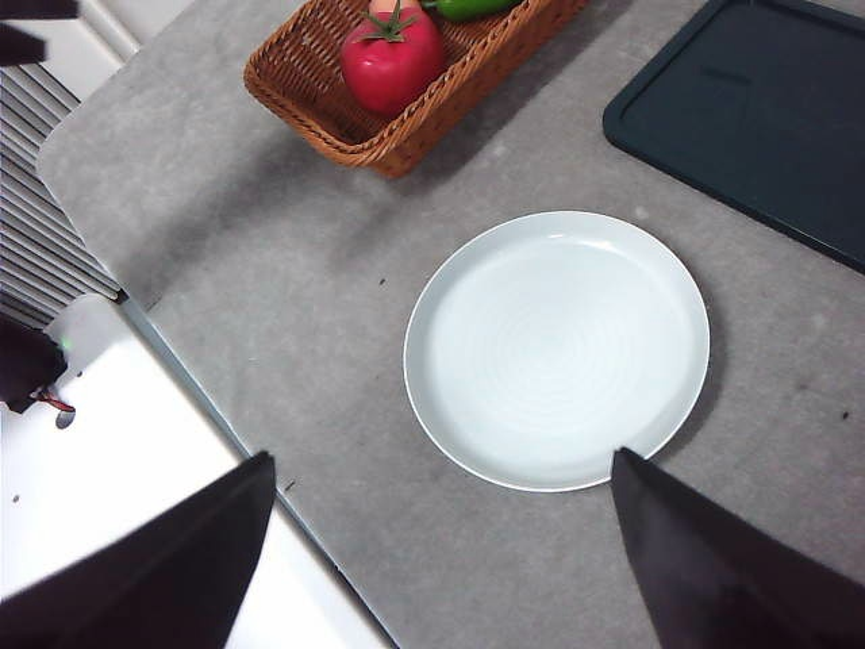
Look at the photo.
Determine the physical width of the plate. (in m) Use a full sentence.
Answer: For the plate, the width is 0.186 m.
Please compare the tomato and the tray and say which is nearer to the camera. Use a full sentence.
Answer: For the tomato versus the tray, closer to the camera is the tray.
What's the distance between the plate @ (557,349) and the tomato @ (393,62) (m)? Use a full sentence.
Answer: The segment joining the plate and the tomato has a length of 0.256 m.
